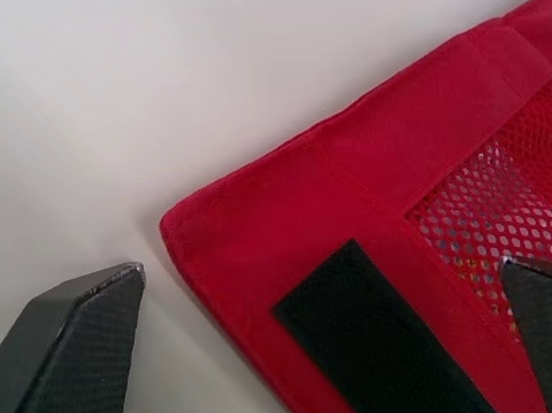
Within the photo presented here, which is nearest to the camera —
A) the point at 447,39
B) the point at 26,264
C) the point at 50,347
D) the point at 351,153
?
the point at 50,347

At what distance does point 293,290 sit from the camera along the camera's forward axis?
107 mm

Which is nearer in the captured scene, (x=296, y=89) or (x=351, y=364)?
(x=351, y=364)

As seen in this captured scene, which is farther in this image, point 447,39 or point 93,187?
point 447,39

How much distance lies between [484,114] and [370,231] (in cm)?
6.3

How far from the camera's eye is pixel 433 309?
11.5 centimetres

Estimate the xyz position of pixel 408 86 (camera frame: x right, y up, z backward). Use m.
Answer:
(0.037, 0.034, -0.150)

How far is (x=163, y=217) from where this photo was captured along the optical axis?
0.342 ft

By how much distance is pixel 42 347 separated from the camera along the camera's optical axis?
65 millimetres

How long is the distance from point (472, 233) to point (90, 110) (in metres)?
0.093

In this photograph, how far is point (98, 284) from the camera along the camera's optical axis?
79 mm

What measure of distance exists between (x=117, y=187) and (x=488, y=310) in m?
0.085

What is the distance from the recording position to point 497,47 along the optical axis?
0.179m

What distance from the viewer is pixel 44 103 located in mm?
107

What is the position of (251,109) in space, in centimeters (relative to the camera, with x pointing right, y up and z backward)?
(-0.6, 2.3, -12.7)

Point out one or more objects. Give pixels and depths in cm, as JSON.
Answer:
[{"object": "black strip", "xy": [406, 373], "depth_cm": 10.4}]

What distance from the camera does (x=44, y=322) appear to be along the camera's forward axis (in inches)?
2.73

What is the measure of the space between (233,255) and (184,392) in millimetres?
28
